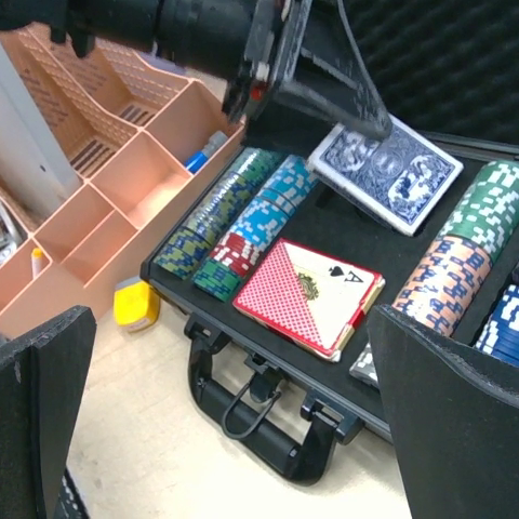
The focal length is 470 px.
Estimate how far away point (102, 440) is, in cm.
40.7
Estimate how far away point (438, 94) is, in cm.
37.4
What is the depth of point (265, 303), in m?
0.336
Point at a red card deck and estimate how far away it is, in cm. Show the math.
Position in the image: (308, 294)
Edge pixels: (284, 335), (329, 257)
Size in the image = √((329 - 284)² + (335 - 257)²) = 90 px
True size ≈ 6.4 cm
Depth = focal length · true size / size in the image = 470 · 6.4 / 90 = 33.4 cm
